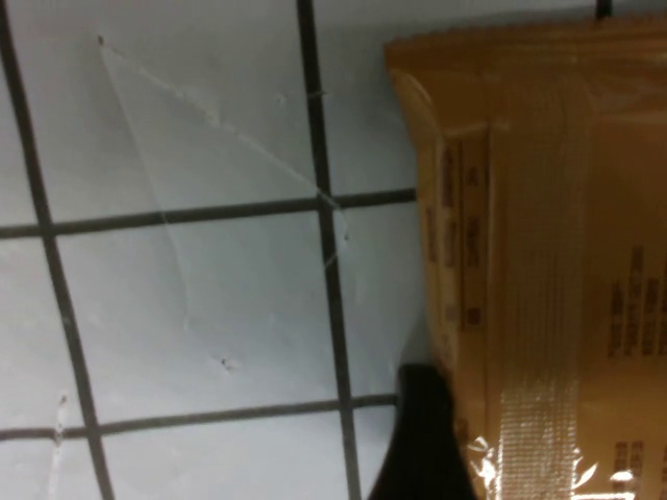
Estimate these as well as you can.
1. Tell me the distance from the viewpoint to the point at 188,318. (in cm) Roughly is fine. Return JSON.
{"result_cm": 12}
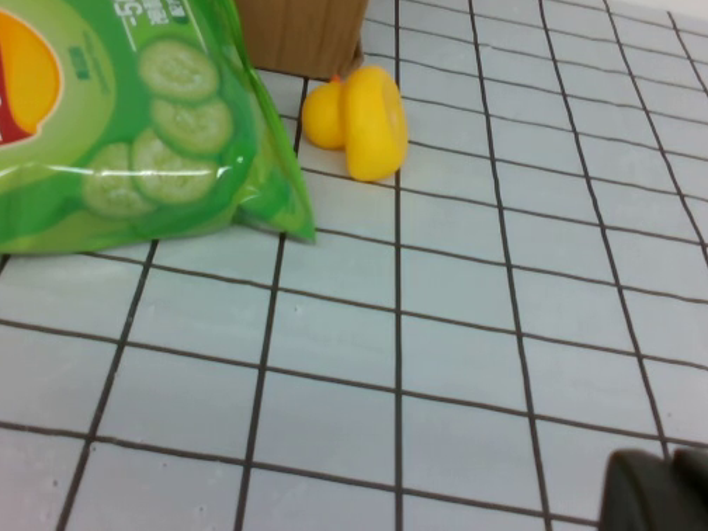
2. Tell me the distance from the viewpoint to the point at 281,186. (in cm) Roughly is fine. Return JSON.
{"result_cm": 32}
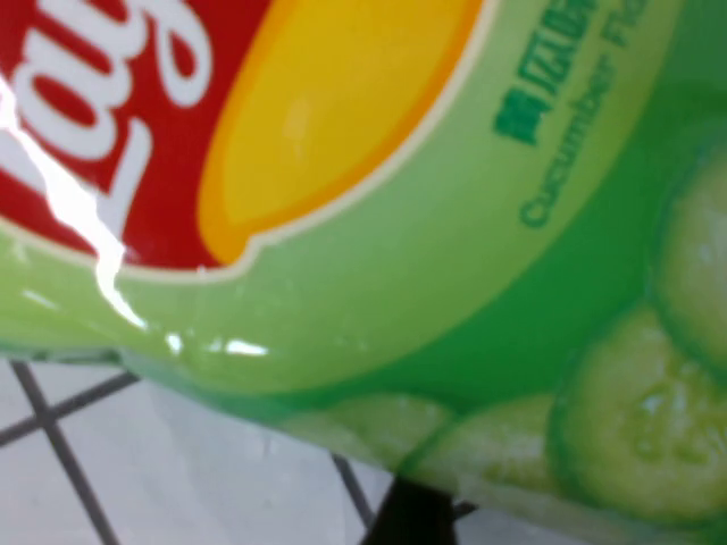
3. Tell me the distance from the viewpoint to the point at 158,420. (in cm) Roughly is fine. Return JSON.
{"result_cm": 12}
